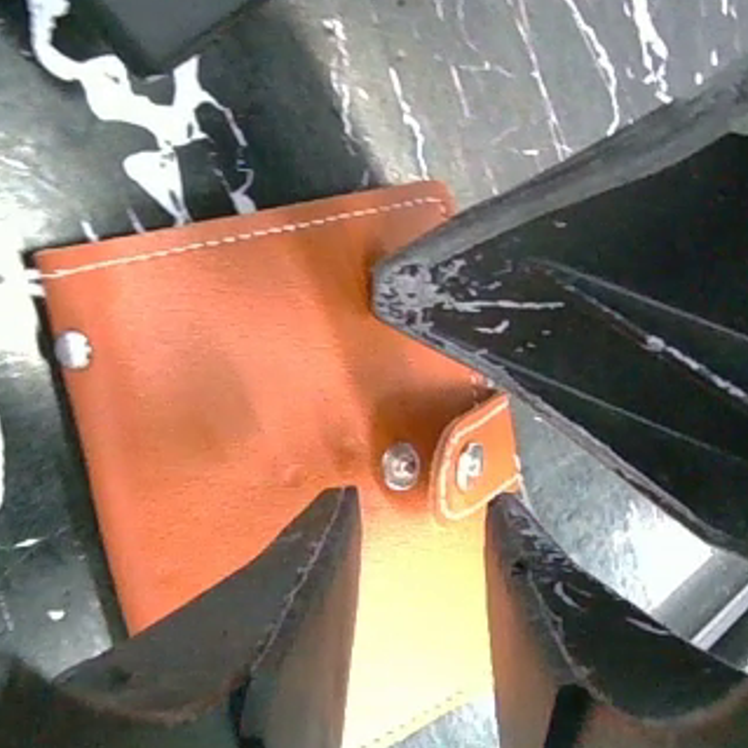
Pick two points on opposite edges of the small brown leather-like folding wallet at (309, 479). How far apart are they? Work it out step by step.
True size: about 8.2 cm
Endpoints: (101, 531), (511, 430)
Size in the image = sqrt((511 - 101)^2 + (531 - 430)^2) = 422 px
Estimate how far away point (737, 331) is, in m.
0.130
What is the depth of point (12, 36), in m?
0.141
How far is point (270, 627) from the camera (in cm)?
8.9
